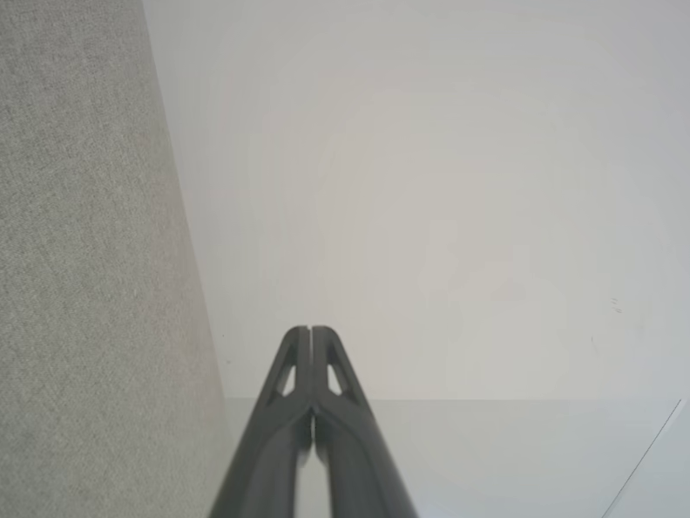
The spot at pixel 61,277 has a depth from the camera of 194 millimeters.
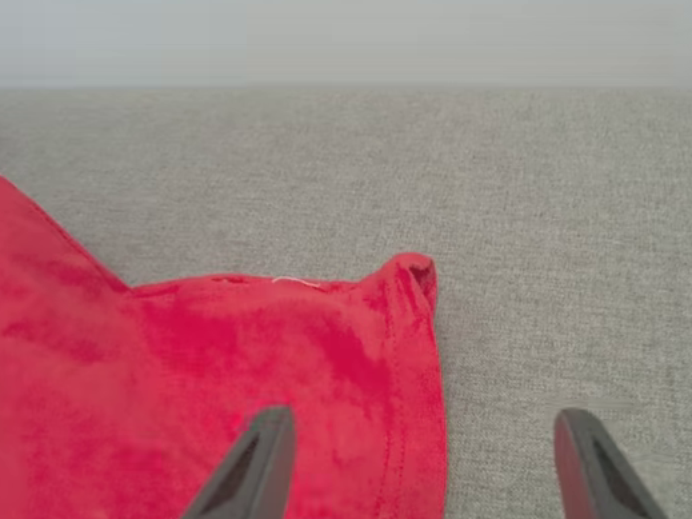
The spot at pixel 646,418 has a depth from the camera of 184 millimeters.
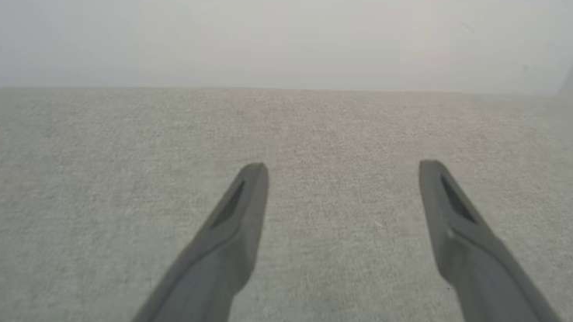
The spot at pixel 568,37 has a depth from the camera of 546 millimeters.
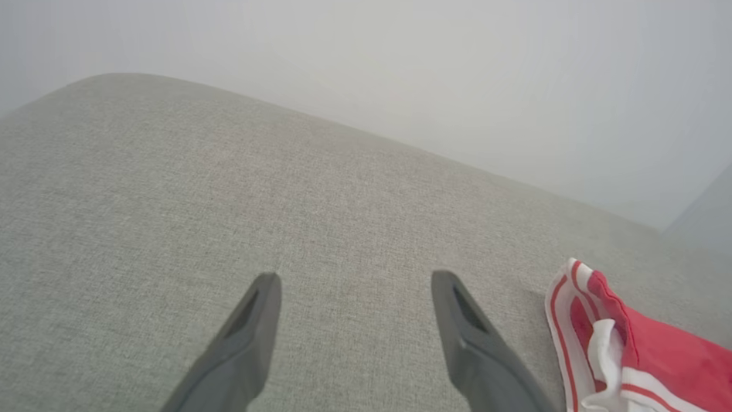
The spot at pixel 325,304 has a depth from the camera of 230 millimeters.
